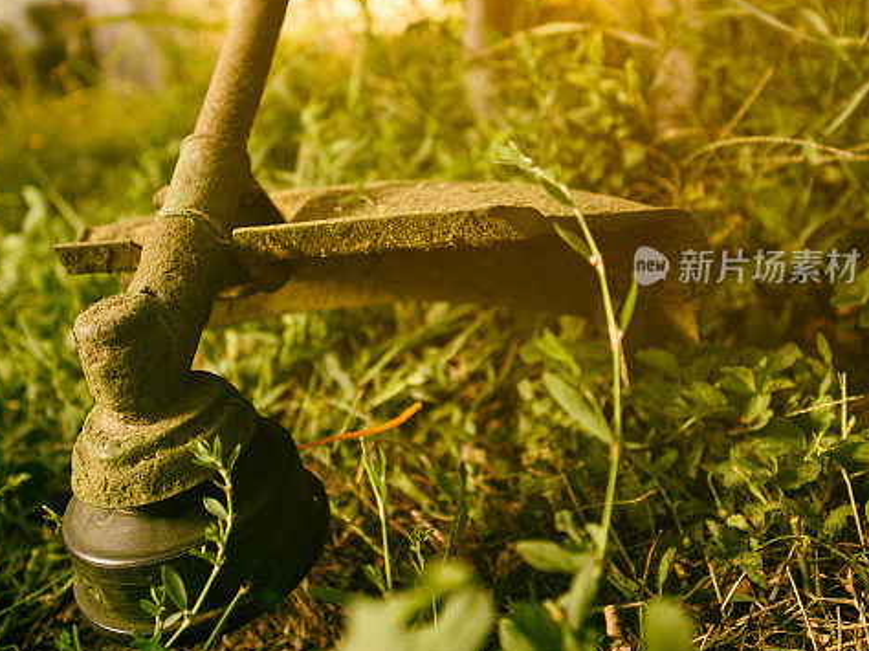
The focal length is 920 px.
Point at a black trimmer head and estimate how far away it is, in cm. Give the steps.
Position in the image: (182, 536)
Opposite edges: (76, 589), (325, 499)
Apparent size = √((325 − 76)² + (589 − 499)²) = 265 px
Physical size ≈ 11.6 cm
Distance from the camera = focal length × physical size ÷ apparent size = 920 × 11.6 ÷ 265 = 40.3 cm
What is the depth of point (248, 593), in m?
0.41
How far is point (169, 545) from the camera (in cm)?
39.3
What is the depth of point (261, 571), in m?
0.41
